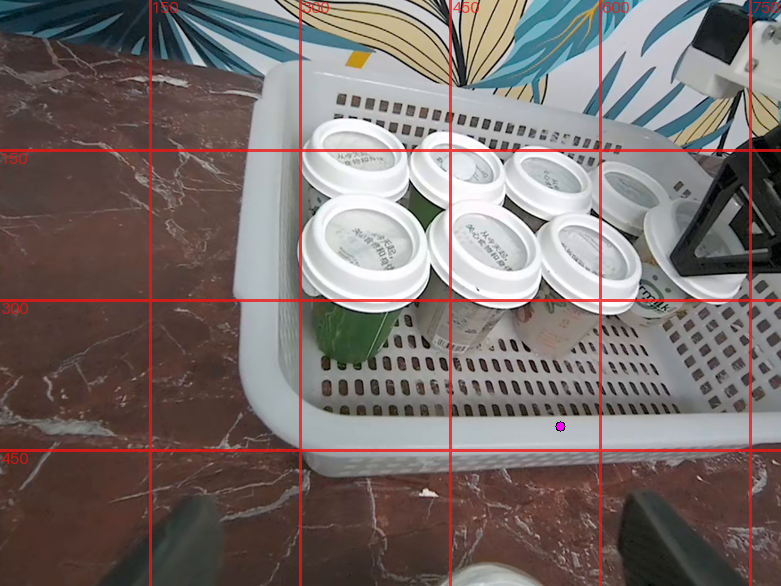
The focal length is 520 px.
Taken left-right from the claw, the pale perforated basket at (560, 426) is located 5.7cm to the right.
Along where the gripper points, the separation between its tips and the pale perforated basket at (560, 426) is 8.6cm.
